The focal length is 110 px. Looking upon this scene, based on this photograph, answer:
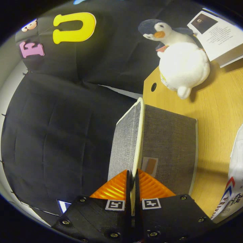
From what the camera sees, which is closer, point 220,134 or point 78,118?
point 220,134

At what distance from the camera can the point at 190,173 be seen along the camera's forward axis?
189mm

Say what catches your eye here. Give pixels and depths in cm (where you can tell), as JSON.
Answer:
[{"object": "white plush penguin", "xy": [182, 64], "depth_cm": 20.1}, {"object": "open booklet", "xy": [222, 33]}, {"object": "storage box", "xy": [170, 149], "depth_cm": 18.2}, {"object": "wooden table", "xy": [225, 101]}]

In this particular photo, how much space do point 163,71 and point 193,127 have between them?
0.635 feet

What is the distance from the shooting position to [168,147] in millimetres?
181

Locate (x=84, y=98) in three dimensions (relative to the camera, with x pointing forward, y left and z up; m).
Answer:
(0.989, 0.354, 0.244)

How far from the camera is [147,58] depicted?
55.0cm

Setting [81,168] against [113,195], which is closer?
[113,195]

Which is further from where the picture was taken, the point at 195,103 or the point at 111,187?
the point at 195,103

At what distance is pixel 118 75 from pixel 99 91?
0.296 meters

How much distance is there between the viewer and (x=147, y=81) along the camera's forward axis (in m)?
0.706

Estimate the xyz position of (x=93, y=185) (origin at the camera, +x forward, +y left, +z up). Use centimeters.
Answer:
(82.0, 27.0, -65.4)

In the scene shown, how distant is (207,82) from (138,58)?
50.4 cm

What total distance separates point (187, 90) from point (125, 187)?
282 millimetres

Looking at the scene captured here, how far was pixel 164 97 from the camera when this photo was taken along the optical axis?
44.6cm

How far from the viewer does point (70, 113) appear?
3.078 feet

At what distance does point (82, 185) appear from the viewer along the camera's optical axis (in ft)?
2.616

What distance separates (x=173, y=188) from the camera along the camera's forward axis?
6.45 inches
